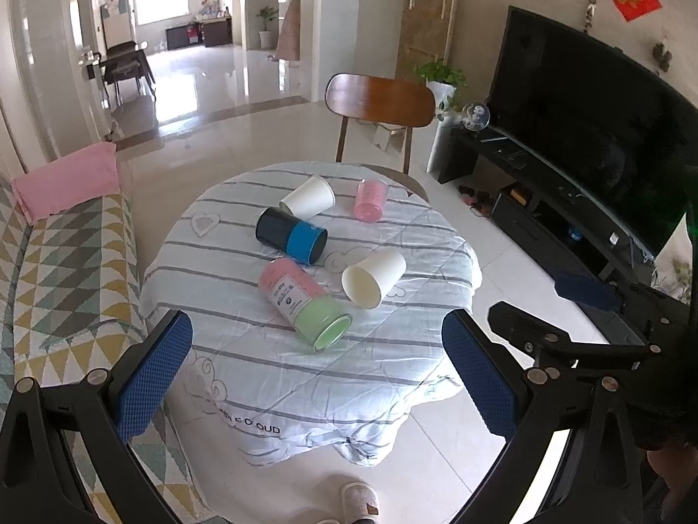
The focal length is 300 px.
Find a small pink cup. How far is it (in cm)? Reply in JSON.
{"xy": [371, 192], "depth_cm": 56.3}
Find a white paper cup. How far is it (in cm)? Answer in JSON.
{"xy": [369, 281], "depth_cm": 41.1}
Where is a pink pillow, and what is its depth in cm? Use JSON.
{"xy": [85, 175], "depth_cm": 109.7}
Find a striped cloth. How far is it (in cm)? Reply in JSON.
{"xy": [287, 399], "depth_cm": 33.7}
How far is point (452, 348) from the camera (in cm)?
9.7
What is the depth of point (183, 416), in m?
0.831
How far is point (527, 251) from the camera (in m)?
1.441
